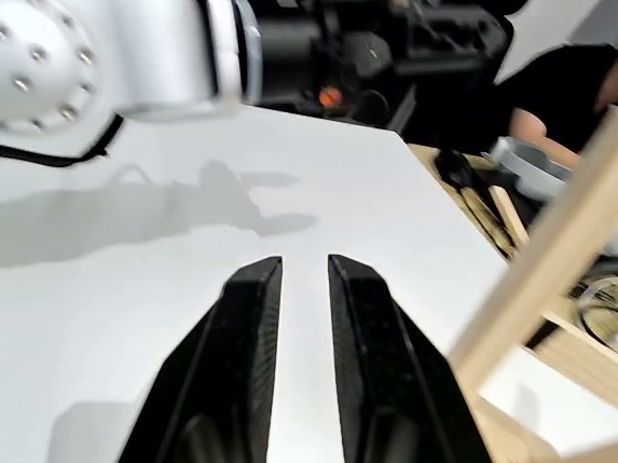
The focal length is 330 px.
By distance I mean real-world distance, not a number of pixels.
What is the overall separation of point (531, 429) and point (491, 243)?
0.288 m

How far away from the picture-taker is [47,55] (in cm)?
13.8

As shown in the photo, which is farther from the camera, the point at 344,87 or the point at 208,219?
the point at 208,219

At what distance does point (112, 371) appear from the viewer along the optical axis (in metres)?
0.212

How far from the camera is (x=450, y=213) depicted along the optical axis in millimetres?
521

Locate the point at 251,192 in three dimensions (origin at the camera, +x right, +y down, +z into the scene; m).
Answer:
(-0.067, -0.045, 0.384)

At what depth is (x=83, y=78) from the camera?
15.0 centimetres

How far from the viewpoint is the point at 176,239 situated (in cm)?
30.2

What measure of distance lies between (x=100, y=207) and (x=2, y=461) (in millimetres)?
198

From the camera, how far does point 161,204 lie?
32.5 cm

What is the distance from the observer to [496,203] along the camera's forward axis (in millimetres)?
575

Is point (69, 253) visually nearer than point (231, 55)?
No

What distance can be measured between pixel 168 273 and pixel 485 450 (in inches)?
10.50

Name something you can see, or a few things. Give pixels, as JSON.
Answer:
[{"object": "stool leg", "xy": [563, 236]}]

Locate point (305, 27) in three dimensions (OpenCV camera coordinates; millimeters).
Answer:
(-2, -115, 190)

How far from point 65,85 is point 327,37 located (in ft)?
0.442

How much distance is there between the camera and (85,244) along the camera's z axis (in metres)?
0.267
